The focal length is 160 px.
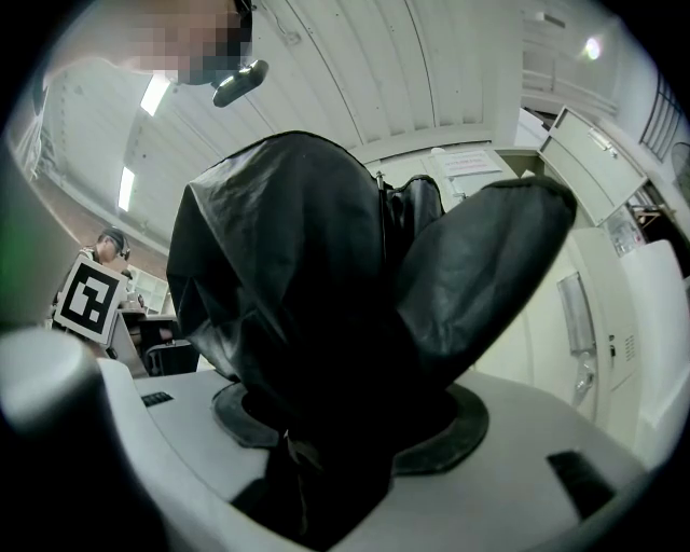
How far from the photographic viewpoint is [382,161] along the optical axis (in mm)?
440

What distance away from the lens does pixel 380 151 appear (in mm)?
465

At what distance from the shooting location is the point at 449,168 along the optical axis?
32.9 cm
